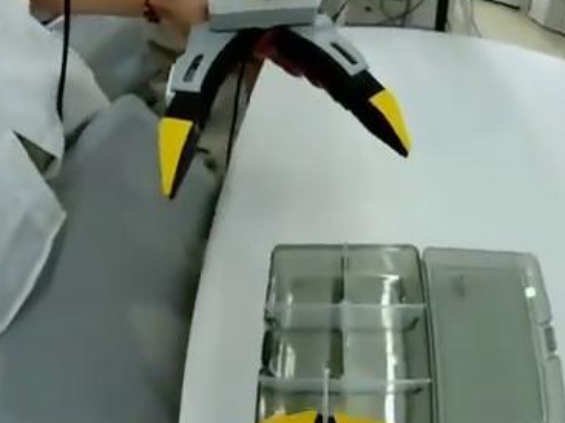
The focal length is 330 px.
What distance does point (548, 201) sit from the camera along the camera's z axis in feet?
0.957

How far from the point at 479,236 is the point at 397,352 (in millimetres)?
147

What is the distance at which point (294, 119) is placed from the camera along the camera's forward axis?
0.434m

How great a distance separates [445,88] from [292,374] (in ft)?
1.529

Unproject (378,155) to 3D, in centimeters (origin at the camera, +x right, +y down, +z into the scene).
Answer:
(11.0, -6.8, 36.7)

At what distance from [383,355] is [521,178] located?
279 mm

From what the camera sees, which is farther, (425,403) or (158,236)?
(158,236)

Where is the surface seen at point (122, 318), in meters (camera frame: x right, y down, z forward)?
(-0.138, 0.083, 0.242)

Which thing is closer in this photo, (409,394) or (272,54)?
(409,394)

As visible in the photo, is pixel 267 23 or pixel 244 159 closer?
pixel 267 23

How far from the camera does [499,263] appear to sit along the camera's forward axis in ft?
0.753

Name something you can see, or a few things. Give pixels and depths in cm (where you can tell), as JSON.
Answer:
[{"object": "box", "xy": [343, 338], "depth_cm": 24.1}, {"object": "thin clear divider", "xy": [324, 391]}]

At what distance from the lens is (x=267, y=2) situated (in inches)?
7.30

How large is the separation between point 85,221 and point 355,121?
0.335 m

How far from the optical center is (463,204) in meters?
0.306

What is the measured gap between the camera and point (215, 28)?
20.2 cm

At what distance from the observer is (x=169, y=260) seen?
30.2 cm

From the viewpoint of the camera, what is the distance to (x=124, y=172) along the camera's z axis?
0.905 ft
